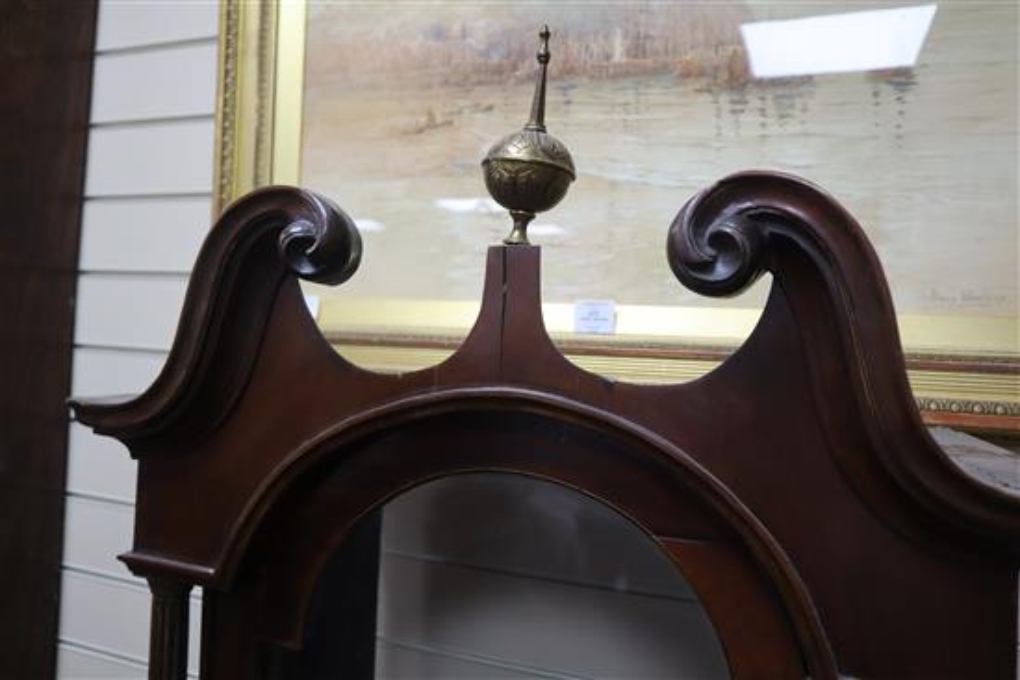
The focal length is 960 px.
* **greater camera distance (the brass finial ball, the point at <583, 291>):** point at <583, 291>
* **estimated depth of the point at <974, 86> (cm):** 78.9
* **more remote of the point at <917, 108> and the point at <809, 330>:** point at <917, 108>
